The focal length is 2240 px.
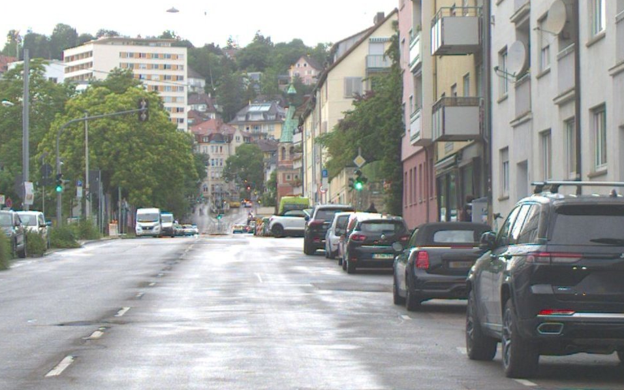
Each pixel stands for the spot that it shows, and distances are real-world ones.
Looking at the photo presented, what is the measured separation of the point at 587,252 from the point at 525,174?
4288 centimetres

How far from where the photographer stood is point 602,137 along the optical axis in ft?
160

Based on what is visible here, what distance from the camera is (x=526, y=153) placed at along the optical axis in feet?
207

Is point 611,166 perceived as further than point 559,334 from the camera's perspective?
Yes

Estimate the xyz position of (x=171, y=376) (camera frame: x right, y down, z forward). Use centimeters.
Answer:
(-140, 179, 2219)

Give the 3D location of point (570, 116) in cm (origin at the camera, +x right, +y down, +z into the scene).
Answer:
(613, -185, 5357)

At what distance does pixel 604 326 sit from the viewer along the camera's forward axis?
20.7 m

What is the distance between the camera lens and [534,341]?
2117 cm

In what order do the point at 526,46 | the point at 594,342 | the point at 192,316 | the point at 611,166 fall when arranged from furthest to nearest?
the point at 526,46
the point at 611,166
the point at 192,316
the point at 594,342

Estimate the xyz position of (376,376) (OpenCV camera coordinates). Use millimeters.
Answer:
(653, 1811, 22519)

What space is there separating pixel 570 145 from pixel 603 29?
695 centimetres

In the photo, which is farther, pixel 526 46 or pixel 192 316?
pixel 526 46

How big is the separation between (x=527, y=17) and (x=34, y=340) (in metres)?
36.1

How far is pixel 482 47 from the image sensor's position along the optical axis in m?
68.4

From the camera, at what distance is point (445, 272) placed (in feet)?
118

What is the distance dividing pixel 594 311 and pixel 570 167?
3454 centimetres

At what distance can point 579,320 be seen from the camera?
2076cm

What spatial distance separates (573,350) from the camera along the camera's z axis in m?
20.8

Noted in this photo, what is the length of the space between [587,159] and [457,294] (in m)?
16.1

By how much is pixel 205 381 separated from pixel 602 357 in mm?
3794

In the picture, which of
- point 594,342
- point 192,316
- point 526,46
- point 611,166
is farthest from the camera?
point 526,46

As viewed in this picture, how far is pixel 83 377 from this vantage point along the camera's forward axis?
2184cm
